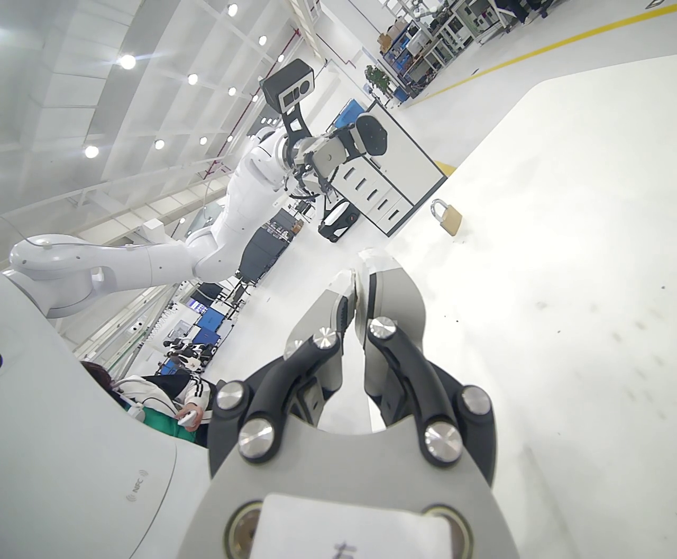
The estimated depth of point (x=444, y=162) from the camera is 97.8 inches.
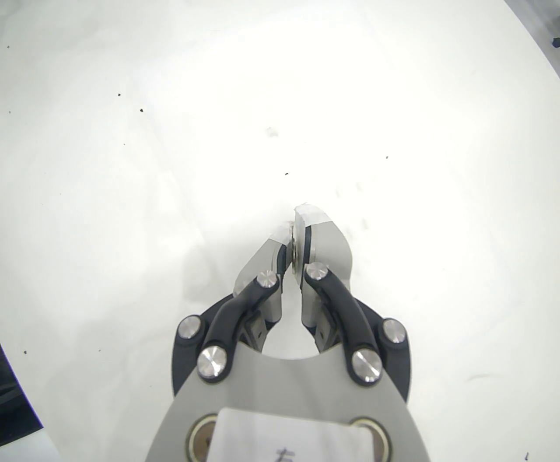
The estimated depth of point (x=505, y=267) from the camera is 6.0 inches.
